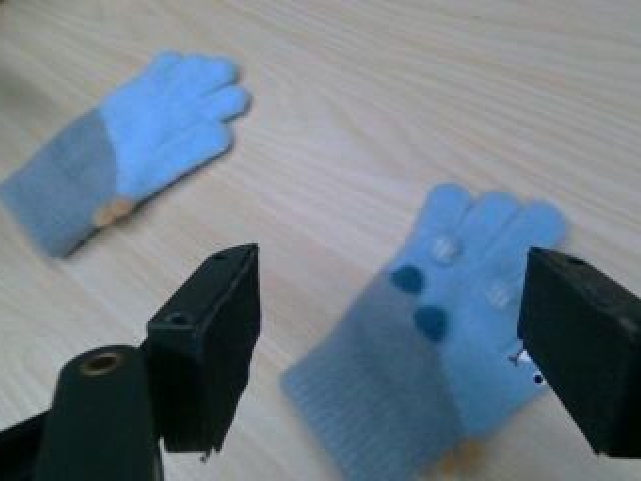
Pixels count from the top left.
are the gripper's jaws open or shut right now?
open
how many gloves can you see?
two
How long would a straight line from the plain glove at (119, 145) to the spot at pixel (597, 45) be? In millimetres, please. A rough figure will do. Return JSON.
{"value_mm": 257}
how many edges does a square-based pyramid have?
eight edges
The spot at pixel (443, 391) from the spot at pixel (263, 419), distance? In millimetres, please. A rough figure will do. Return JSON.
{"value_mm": 71}
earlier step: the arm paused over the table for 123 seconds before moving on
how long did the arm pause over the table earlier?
it paused for 123 seconds.
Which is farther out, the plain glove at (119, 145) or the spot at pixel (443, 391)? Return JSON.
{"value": "plain glove at (119, 145)"}
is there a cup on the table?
no, there isn't
